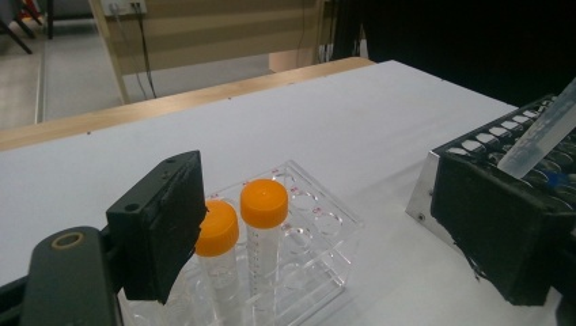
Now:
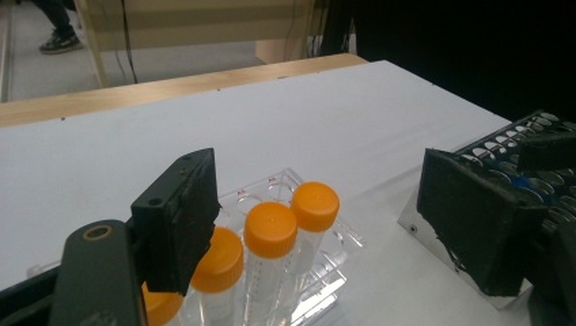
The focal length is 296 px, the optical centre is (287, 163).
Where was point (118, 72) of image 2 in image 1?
[140, 93]
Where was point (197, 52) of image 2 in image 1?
[213, 69]
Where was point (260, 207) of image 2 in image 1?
[253, 183]
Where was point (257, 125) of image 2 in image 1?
[266, 128]
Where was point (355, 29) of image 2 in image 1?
[365, 34]
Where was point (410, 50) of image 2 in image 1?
[422, 50]
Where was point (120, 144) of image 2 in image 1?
[139, 152]
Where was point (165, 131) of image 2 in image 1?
[180, 138]
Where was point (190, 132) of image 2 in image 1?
[204, 138]
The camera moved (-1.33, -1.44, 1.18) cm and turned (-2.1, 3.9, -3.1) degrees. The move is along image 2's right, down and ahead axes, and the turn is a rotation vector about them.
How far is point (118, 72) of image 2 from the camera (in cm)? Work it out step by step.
Same point in image 1: (140, 93)
Lens distortion: small
Without the rotation = (140, 93) rotated by (2.1, -3.9, 3.1) degrees = (117, 70)
Disparity in y = 70 − 72 = -2 px, too small to triangulate
Estimated depth ≈ 149.0 cm
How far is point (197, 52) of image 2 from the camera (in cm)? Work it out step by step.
Same point in image 1: (213, 69)
Lens distortion: small
Without the rotation = (213, 69) rotated by (2.1, -3.9, 3.1) degrees = (196, 50)
Disparity in y = 50 − 52 = -2 px, too small to triangulate
Estimated depth ≈ 230.0 cm
